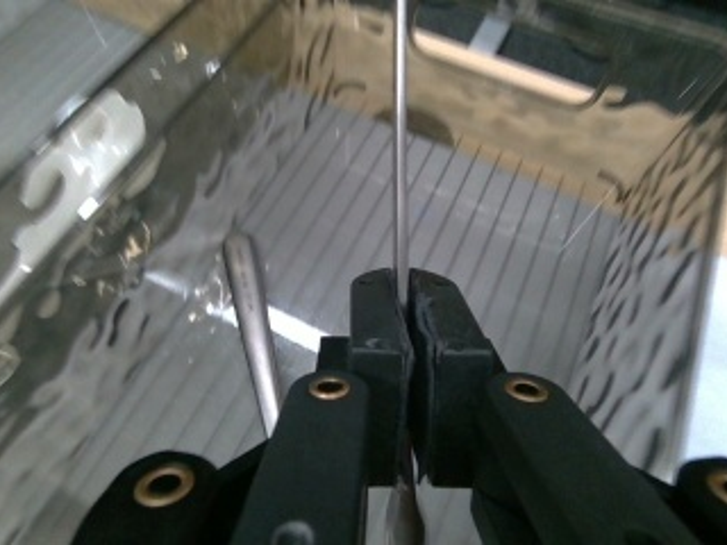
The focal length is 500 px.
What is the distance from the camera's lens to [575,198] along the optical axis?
228 millimetres

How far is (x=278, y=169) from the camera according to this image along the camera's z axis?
22.6cm

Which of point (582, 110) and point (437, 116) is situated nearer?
point (582, 110)

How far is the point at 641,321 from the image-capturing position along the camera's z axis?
154 mm

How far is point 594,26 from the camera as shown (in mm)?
182

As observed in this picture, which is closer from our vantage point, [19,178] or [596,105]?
[19,178]

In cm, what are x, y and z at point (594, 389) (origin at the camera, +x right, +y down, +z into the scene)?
(7.7, 3.9, 16.8)

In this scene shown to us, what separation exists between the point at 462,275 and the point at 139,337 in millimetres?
128

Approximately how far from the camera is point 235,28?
0.575 ft

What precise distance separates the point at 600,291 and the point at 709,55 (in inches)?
3.64

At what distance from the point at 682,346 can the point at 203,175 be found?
6.07 inches

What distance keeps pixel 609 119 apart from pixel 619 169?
0.084ft

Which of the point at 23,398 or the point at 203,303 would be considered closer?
the point at 23,398

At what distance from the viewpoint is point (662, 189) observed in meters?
0.189

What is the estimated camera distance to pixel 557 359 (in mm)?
193

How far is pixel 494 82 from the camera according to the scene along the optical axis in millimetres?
220

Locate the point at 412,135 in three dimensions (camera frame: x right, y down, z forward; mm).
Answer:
(24, -67, 241)
